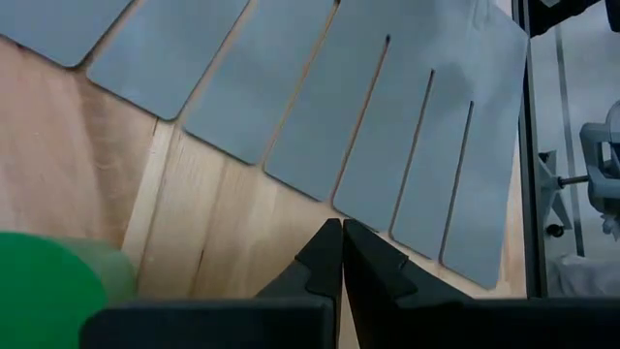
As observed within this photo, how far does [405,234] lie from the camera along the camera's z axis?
145mm

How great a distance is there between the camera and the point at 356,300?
8.4 cm

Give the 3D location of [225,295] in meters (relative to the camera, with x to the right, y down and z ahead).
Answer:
(-0.029, 0.040, 0.105)

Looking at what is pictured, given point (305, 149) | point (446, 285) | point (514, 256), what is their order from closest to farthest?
point (446, 285) < point (305, 149) < point (514, 256)

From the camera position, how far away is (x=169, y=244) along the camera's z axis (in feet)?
0.329

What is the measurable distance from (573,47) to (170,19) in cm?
282.1

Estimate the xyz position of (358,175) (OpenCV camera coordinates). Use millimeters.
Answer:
(20, -1, 139)

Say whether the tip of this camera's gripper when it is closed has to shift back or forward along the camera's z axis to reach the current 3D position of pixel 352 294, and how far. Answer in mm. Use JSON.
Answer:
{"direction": "back", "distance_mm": 21}

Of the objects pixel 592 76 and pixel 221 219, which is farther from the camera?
pixel 592 76

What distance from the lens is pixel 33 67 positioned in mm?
93

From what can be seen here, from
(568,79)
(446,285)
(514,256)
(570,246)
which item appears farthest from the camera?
(568,79)

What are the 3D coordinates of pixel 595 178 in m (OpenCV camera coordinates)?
(0.934, 0.005, 1.026)

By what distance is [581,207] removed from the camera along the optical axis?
1635mm

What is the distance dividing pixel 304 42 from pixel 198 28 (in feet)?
0.149

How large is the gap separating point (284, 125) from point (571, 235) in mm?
1980

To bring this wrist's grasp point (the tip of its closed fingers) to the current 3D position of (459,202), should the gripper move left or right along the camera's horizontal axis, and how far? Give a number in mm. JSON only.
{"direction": "right", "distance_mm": 68}

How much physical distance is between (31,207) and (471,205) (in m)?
0.184

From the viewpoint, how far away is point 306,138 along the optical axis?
5.15 inches

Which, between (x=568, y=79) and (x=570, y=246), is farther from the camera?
(x=568, y=79)

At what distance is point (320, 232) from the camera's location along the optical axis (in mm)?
93

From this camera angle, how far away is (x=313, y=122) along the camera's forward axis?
0.134 meters

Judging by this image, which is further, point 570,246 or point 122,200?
point 570,246

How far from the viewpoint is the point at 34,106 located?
0.298ft

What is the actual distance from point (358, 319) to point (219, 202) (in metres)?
0.060

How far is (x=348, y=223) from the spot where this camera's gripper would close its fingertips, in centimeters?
0.9

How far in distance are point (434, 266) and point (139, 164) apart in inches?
5.23

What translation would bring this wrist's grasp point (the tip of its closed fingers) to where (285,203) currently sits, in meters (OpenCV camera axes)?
(-0.021, -0.009, 0.012)
